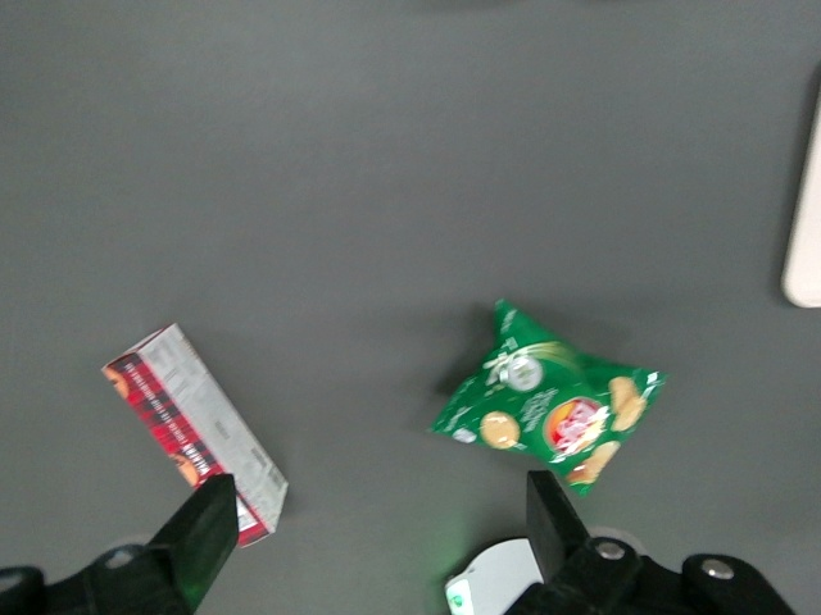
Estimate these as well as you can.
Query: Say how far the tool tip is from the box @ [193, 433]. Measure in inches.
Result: It's 16.0in.
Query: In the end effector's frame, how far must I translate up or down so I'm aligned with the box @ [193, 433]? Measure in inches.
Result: You'd move 4.9in down.
